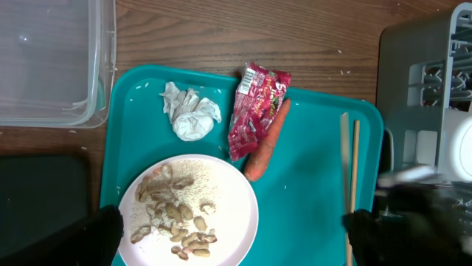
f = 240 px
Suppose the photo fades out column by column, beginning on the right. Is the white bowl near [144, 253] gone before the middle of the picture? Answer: no
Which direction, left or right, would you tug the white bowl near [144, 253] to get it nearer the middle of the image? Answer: right
